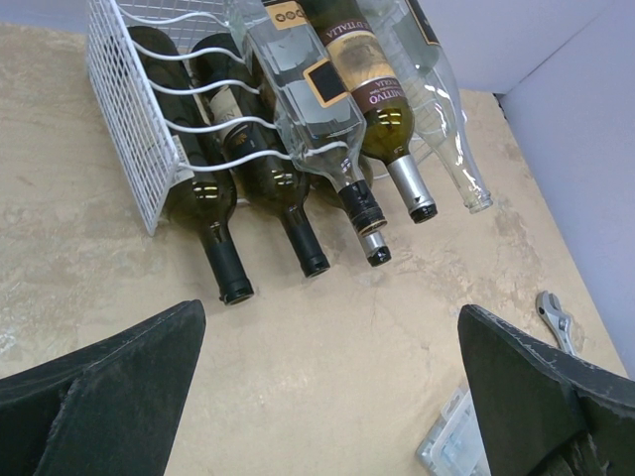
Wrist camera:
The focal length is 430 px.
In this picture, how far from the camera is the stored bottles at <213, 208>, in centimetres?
approx. 41.5 centimetres
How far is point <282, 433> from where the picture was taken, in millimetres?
approx. 420 millimetres
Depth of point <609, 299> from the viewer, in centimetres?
approx. 77.2 centimetres
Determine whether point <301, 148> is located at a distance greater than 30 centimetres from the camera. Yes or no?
yes
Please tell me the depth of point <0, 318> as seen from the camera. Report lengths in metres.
approx. 0.362 metres
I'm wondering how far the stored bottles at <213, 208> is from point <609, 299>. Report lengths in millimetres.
approx. 763 millimetres
